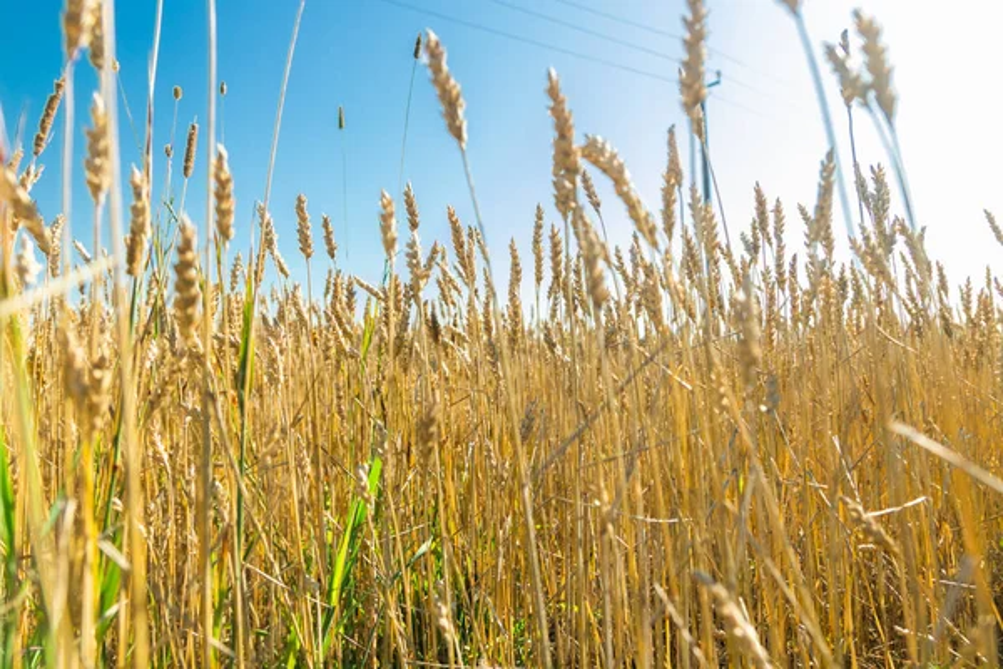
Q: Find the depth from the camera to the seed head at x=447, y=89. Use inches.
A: 19 inches.
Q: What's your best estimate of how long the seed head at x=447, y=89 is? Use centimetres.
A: 7 centimetres.
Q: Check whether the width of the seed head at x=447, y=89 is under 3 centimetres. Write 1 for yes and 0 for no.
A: 1
